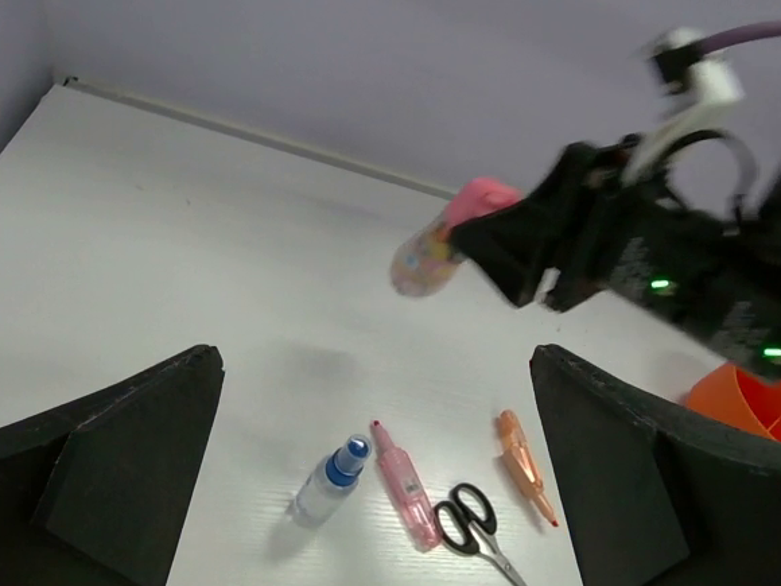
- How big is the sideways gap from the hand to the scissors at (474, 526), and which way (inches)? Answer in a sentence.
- Laterally, the scissors at (474, 526) lies away from the gripper tips by 3.0 inches to the right.
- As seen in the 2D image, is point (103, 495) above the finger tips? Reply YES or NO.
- NO.
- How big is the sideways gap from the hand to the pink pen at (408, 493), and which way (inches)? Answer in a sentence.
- Laterally, the pink pen at (408, 493) lies away from the gripper tips by 0.7 inches to the right.
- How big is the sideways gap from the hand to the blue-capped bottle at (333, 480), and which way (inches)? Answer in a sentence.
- Laterally, the blue-capped bottle at (333, 480) lies away from the gripper tips by 1.4 inches to the left.
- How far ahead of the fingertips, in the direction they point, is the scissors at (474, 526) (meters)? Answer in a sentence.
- The approach depth from the fingertips to the scissors at (474, 526) is about 0.054 meters.
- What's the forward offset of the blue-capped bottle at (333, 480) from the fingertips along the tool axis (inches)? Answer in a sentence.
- The along-axis distance from the fingertips to the blue-capped bottle at (333, 480) works out to 1.8 inches.
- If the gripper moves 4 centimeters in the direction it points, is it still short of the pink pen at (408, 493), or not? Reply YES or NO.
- YES
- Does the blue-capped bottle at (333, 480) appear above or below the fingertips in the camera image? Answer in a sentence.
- The blue-capped bottle at (333, 480) appears below the fingertips in the camera image.
